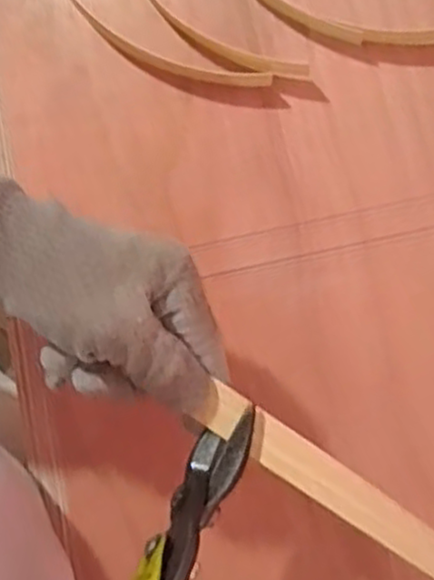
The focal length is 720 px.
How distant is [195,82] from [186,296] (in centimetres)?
19.2

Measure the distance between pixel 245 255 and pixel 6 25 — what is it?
224 mm

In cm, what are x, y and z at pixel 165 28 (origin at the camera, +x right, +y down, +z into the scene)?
(-3.5, -17.7, 47.0)

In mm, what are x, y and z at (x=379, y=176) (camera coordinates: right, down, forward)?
(106, -75, 465)

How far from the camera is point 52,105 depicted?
0.463 meters

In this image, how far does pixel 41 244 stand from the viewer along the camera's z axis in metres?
0.326

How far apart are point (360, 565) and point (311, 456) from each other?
0.376ft

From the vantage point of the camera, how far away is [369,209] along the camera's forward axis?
0.463 metres

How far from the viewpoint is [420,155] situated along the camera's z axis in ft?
1.526

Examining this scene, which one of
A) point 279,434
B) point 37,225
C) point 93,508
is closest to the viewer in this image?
point 37,225

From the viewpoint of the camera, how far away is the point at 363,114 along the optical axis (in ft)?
1.540

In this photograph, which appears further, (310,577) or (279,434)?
(310,577)

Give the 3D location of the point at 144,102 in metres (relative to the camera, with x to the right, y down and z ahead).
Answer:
(-0.048, -0.124, 0.464)

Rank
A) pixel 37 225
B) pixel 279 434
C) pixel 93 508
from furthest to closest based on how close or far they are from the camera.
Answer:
1. pixel 93 508
2. pixel 279 434
3. pixel 37 225

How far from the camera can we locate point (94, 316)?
0.317 m

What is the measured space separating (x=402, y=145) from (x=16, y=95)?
0.257m

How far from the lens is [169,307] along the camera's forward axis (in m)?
0.339

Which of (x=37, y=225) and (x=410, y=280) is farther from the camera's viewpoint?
(x=410, y=280)

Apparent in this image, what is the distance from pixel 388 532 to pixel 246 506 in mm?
114

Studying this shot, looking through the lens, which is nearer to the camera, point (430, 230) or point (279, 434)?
point (279, 434)

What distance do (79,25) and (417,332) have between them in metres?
0.302

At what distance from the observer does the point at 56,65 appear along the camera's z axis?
0.464 m

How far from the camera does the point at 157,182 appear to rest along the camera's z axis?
46.1 centimetres
